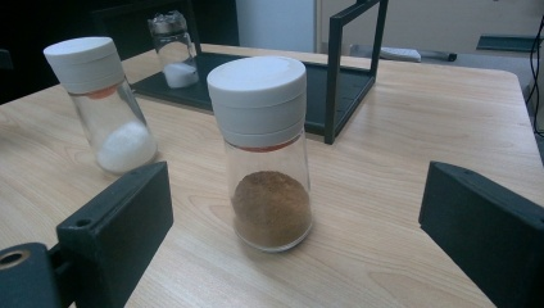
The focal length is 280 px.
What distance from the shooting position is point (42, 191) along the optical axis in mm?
319

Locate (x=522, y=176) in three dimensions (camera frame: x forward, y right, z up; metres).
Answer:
(0.285, 0.258, -0.023)

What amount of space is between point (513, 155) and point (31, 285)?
1.343 ft

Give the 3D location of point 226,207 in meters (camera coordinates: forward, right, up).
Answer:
(0.274, -0.044, -0.052)

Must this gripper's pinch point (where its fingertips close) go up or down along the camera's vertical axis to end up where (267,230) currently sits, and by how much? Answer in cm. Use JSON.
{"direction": "down", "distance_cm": 4.9}

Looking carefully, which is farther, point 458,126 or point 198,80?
point 198,80

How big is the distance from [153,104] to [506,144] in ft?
1.704

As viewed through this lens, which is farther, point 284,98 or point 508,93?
point 508,93

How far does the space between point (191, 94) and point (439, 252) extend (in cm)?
41.2

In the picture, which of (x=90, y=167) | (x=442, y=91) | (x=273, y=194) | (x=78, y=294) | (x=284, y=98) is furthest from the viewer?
(x=442, y=91)

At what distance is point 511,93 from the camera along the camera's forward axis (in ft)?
1.413

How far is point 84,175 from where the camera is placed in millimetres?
337

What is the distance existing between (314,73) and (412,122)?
0.644 feet

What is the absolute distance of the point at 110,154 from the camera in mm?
300

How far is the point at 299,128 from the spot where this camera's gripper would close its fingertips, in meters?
0.061

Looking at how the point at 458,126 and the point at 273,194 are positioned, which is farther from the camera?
the point at 458,126

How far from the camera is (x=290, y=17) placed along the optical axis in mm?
1737

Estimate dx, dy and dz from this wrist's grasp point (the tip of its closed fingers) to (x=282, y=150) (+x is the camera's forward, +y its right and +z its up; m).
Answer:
(0.058, -0.002, 0.009)

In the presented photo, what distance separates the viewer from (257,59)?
0.172 m

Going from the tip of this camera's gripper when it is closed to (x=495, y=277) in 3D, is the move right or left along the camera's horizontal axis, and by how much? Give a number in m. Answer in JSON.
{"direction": "right", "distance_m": 0.048}

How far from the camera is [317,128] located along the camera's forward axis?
0.360 metres

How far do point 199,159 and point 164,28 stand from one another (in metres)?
0.253

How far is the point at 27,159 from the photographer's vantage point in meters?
0.382

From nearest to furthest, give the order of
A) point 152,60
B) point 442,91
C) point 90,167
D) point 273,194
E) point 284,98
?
1. point 284,98
2. point 273,194
3. point 90,167
4. point 442,91
5. point 152,60

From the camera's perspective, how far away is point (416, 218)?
0.250m

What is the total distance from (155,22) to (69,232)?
476mm

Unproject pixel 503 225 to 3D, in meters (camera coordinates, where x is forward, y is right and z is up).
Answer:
(0.066, 0.056, -0.017)
